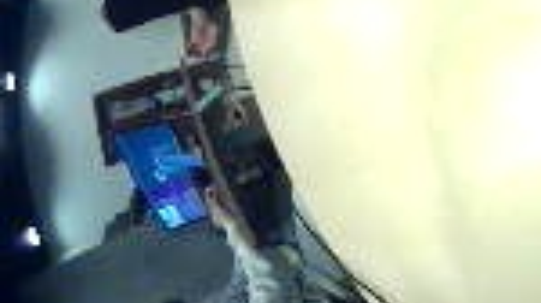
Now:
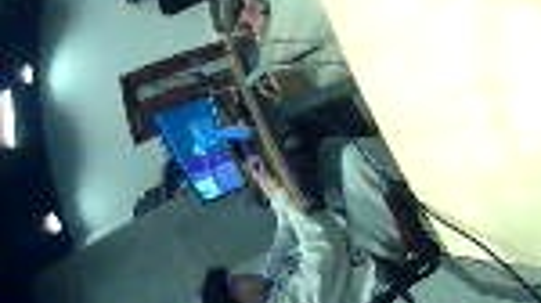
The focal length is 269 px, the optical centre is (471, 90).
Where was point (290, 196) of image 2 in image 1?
[239, 227]
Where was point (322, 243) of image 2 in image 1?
[269, 281]
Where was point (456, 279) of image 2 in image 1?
out of view
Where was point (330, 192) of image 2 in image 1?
[287, 226]
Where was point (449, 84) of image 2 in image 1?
[321, 118]
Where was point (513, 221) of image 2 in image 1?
[415, 285]
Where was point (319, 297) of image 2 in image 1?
out of view
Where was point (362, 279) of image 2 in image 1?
out of view
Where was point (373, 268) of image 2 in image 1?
out of view
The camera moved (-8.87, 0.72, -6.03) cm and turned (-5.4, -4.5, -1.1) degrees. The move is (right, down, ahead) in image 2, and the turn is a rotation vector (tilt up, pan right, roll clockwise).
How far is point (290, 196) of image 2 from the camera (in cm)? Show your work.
Match in image 1: (239, 227)
Lens distortion: too large to triangulate
Depth ≈ 83.8 cm
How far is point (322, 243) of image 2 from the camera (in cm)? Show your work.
Match in image 1: (269, 281)
Lens distortion: too large to triangulate
Depth ≈ 75.9 cm
